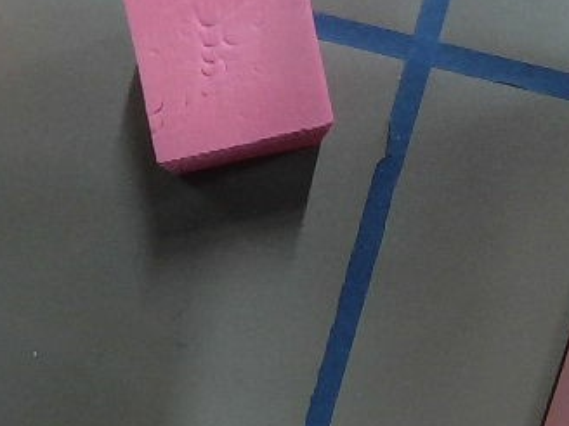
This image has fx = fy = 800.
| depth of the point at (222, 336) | 0.321 m. |
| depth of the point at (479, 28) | 0.326 m. |
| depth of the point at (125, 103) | 0.322 m. |
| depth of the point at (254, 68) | 0.266 m. |
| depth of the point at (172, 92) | 0.266 m. |
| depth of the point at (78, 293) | 0.320 m. |
